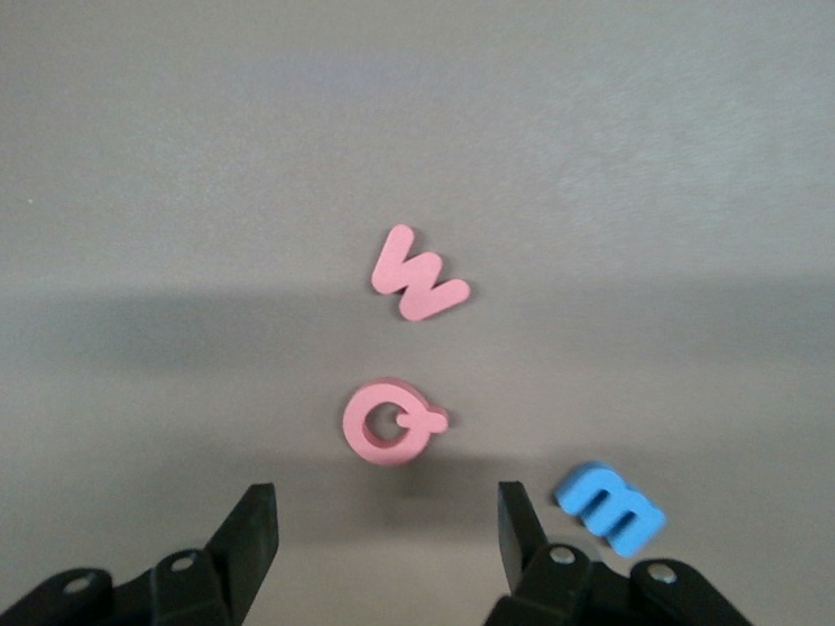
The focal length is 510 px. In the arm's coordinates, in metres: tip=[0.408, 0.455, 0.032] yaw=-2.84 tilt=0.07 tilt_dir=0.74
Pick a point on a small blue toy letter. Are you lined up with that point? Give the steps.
Small blue toy letter: at (613, 509)
Spot straight below the gripper: (396, 458)
Gap right in the image ~ 0.083 m
Gap up in the image ~ -0.022 m
Image right, in the arm's axes = (cos(yaw), sin(yaw)) = (cos(-2.84), sin(-2.84)) = (-0.955, -0.297)
Image up, in the arm's axes = (-sin(yaw), cos(yaw)) = (0.297, -0.955)
Move = gap right * image right + gap up * image up = 0.083 * (-0.955, -0.297) + (-0.022) * (0.297, -0.955) = (-0.086, -0.004) m
Goal = tip + move = (0.408, 0.455) + (-0.086, -0.004) = (0.322, 0.451) m
Length of the move = sqrt((-0.086)**2 + (-0.004)**2) = 0.086 m
Lined up (within 0.02 m)? 0.086 >= 0.02, so no
